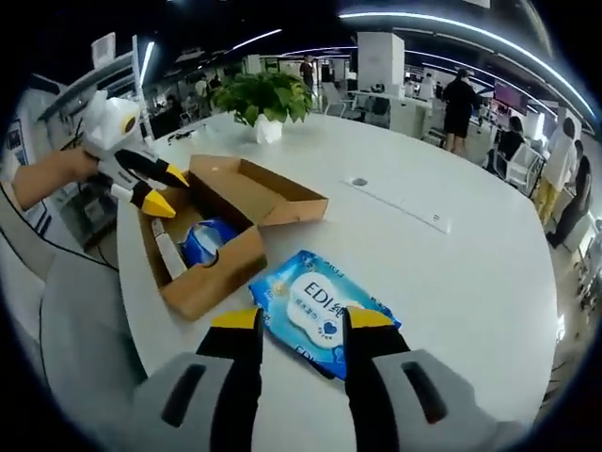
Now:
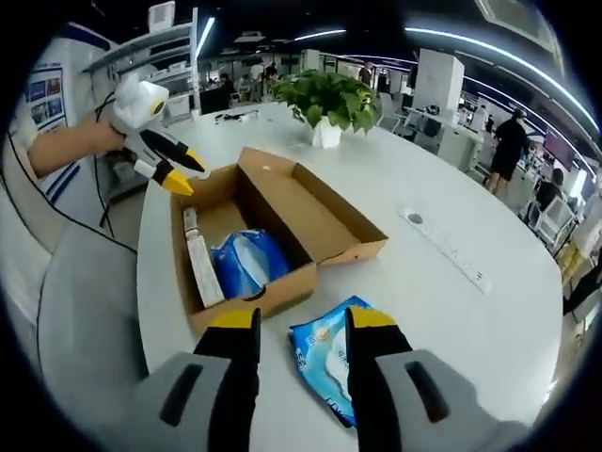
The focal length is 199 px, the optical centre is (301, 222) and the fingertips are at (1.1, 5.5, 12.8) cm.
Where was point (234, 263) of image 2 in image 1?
[195, 246]
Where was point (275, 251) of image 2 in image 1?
[227, 229]
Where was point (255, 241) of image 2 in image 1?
[211, 226]
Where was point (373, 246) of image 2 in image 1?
[314, 207]
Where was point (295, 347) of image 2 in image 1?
[256, 302]
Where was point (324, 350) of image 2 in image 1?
[284, 302]
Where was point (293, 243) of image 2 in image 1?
[241, 219]
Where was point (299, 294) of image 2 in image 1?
[251, 257]
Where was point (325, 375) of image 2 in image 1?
[290, 325]
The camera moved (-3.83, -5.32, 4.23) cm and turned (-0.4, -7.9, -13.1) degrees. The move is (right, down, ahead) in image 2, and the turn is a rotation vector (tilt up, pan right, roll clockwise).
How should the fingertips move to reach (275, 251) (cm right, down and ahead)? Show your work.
In image 1: (227, 229)
Lens distortion: small
With the camera's turn undone = (227, 229) rotated by (0.4, 7.9, 13.1) degrees = (257, 214)
Shift in y = 214 - 251 = -37 px
Pixels from centre = 214 - 222 = -8 px
Depth = (focal length * move down - pixels from centre * move ahead) / shift = (199 * (-5.32) - (-8) * 4.23) / (-37) = (-1058.68 - (-33.84)) / (-37) = -1024.84 / (-37) = 27.7 cm
Right of the camera: about -3.8 cm
Down from the camera: about 4.1 cm
Offset = (right, down, depth) - fingertips = (-3.8, 4.1, 27.7) - (1.1, 5.5, 12.8) = (-4.9, -1.4, 14.9) cm
Between the fingers? no
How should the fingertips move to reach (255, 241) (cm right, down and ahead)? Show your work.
In image 1: (211, 226)
Lens distortion: too large to triangulate
Depth by eye: about 28.0 cm
Right of the camera: about -6.7 cm
Down from the camera: about 2.8 cm
Offset = (right, down, depth) - fingertips = (-6.7, 2.8, 28.0) - (1.1, 5.5, 12.8) = (-7.8, -2.7, 15.2) cm
Between the fingers? no
